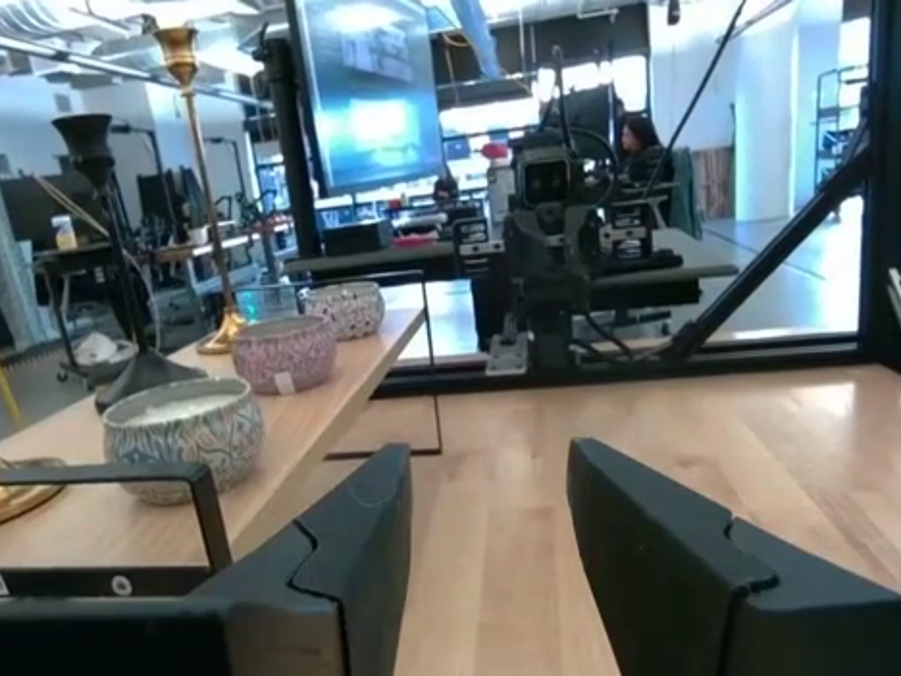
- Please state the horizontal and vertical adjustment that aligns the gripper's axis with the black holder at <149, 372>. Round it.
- left 18 centimeters / down 9 centimeters
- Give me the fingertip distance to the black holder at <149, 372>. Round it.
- 33 centimeters
